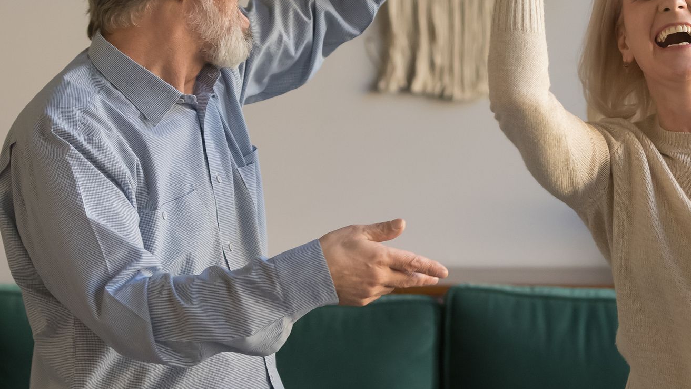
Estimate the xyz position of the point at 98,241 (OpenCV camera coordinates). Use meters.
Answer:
(-0.25, 0.05, 1.22)

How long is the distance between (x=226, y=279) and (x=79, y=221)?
173 mm

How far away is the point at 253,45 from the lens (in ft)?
5.27

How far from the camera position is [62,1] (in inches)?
125

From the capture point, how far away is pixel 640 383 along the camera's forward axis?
1.34 m

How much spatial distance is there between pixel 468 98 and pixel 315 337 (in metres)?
0.82

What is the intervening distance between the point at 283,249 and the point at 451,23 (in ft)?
2.54

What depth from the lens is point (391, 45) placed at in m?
3.07

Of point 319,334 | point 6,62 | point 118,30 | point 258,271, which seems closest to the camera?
point 258,271

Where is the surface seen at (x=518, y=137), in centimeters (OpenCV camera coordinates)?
(20, -7, 133)

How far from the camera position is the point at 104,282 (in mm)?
1214

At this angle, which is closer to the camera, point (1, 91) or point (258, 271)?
point (258, 271)

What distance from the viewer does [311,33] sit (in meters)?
1.67

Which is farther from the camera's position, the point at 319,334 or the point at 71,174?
the point at 319,334

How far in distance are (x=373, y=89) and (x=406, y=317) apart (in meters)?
0.73

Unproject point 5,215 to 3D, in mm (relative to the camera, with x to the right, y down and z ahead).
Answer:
(-387, 24, 1352)

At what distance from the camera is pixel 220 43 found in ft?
4.67

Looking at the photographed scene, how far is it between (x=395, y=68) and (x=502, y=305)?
78 cm

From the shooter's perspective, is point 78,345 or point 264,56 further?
point 264,56

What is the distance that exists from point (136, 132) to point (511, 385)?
1.44 m

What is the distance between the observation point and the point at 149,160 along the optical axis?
1344 mm

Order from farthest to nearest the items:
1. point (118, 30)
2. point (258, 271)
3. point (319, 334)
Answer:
1. point (319, 334)
2. point (118, 30)
3. point (258, 271)

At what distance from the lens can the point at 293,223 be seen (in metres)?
3.14
